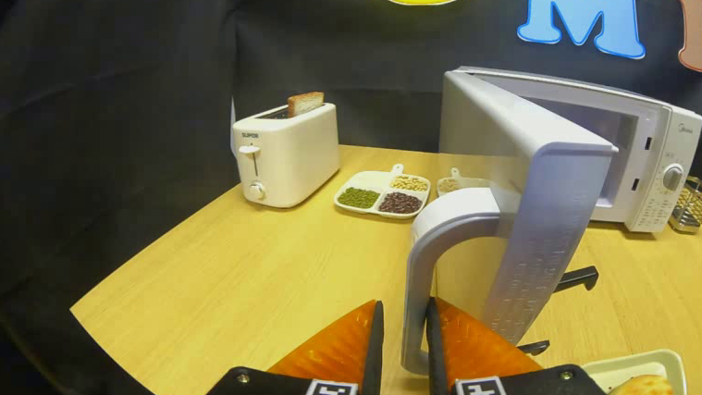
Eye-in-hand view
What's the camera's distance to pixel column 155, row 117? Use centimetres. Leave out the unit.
67.2
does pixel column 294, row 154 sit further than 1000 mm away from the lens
nope
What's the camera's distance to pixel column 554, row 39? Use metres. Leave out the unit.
0.515
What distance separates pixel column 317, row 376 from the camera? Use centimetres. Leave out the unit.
8.3
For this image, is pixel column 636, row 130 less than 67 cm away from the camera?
yep
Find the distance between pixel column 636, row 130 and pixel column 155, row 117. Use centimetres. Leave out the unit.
103.7
